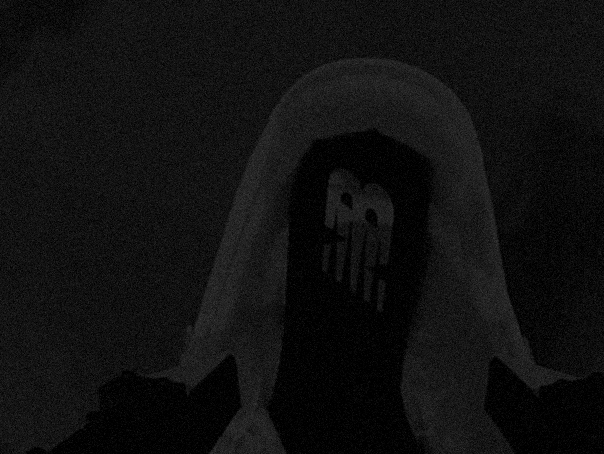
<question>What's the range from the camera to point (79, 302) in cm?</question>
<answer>20.8 centimetres</answer>
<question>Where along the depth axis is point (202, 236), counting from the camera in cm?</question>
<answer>19.7 centimetres</answer>
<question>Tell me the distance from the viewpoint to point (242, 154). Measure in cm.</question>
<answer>19.3 centimetres</answer>
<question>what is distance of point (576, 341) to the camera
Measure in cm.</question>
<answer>17.5 centimetres</answer>
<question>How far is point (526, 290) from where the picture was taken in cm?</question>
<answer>17.9 centimetres</answer>
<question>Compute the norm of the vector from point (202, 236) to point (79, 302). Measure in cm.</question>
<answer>11.3 centimetres</answer>
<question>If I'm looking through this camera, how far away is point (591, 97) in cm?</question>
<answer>16.9 centimetres</answer>
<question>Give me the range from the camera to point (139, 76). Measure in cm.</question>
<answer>19.9 centimetres</answer>
